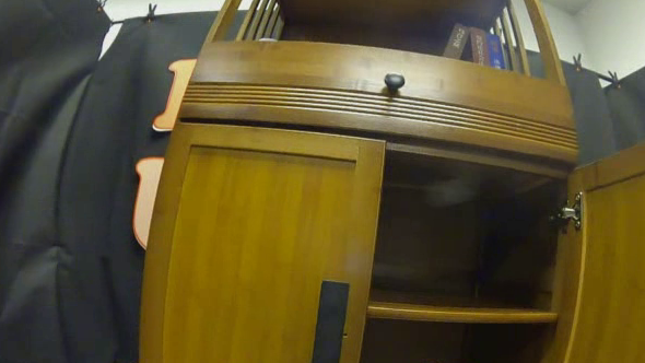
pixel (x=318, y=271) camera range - 0.34 metres
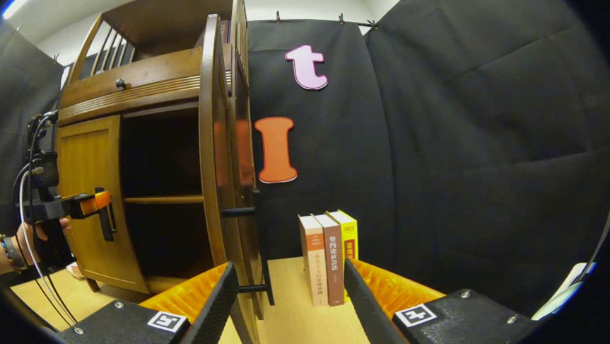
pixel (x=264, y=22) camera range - 1.09 metres
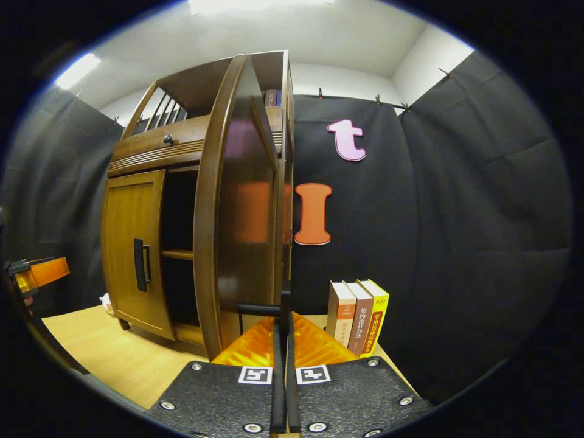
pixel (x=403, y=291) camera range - 0.88 metres
